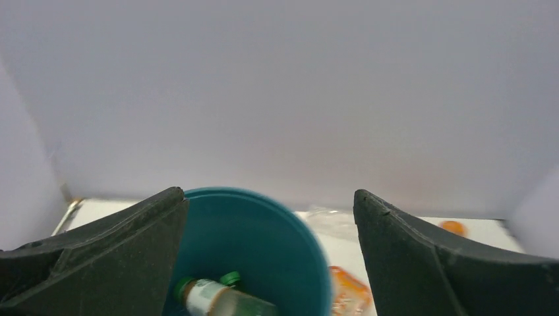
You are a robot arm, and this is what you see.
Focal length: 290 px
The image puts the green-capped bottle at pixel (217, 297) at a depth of 394 millimetres.
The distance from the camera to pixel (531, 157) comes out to 669 millimetres.
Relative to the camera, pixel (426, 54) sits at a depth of 495 millimetres.
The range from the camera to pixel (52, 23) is 433 millimetres.
